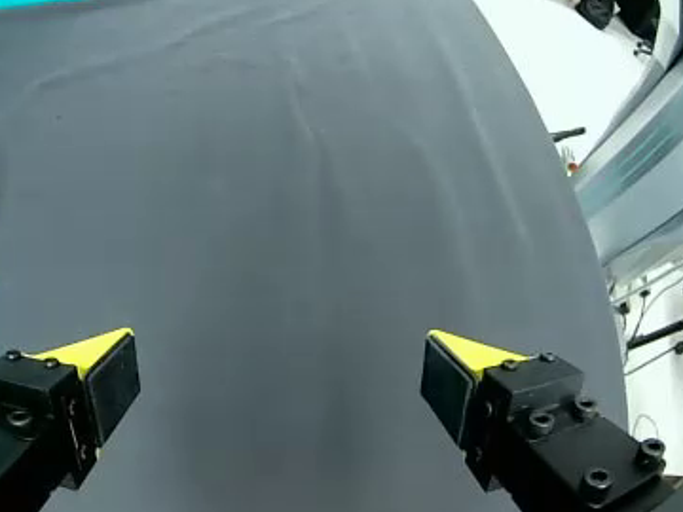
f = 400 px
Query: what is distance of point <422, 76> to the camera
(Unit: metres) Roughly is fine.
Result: Point <422, 76> appears at a camera distance of 0.47 m.
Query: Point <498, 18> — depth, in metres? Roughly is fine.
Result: Along the camera's viewing axis, point <498, 18> is 2.08 m out.
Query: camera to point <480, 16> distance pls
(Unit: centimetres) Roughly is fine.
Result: Point <480, 16> lies at roughly 59 cm from the camera.
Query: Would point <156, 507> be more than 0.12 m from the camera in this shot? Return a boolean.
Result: true
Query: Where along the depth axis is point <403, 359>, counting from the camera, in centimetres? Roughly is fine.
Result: From the viewpoint of this photo, point <403, 359> is 33 cm away.
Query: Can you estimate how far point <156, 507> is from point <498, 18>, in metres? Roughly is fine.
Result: The estimated distance from point <156, 507> to point <498, 18> is 2.73 m.
